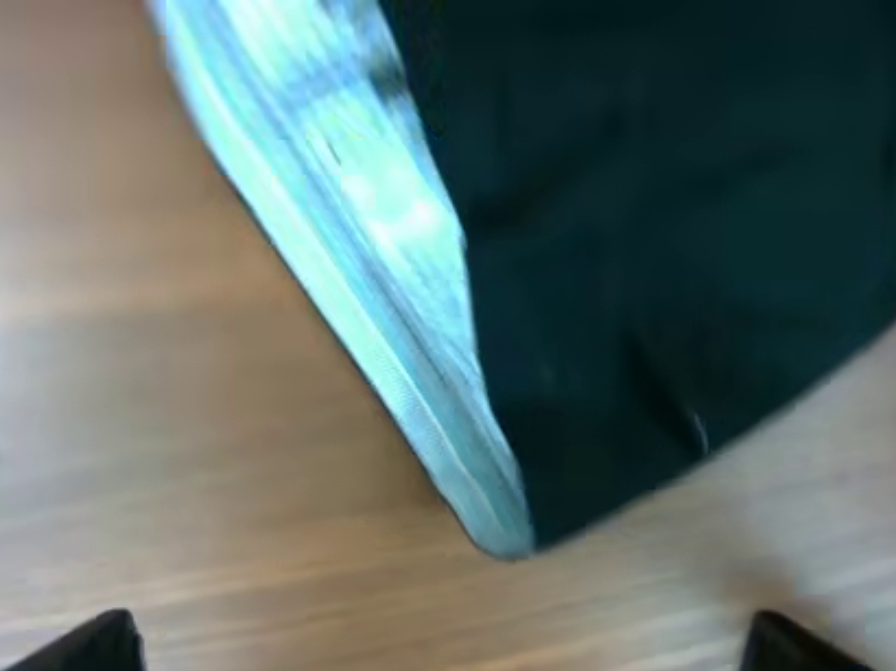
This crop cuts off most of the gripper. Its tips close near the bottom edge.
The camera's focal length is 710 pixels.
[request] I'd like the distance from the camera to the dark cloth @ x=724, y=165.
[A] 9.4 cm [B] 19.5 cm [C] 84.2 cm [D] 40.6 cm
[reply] [D]
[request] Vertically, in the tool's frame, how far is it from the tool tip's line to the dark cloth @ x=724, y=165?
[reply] 1.2 cm up
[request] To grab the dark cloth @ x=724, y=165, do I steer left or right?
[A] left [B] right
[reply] [B]
